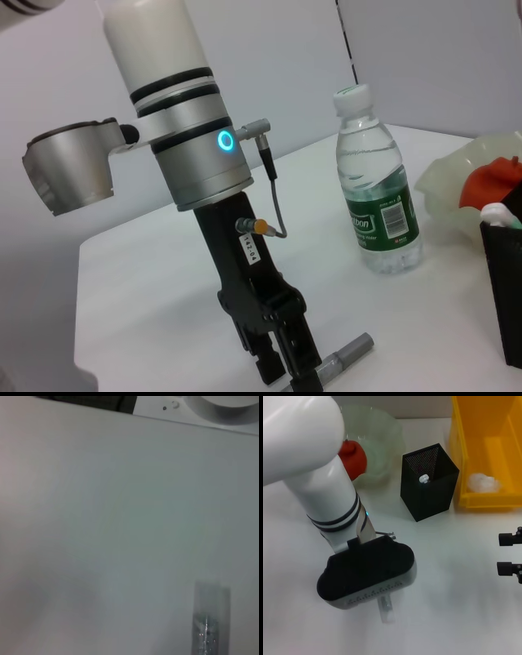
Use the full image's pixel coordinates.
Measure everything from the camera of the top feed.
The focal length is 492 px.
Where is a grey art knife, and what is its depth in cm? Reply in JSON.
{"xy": [352, 349], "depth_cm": 38.2}
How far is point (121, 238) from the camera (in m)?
0.83
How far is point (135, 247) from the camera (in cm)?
78.1
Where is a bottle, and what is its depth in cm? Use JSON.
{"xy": [377, 205], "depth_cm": 44.7}
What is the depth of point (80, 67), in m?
0.85
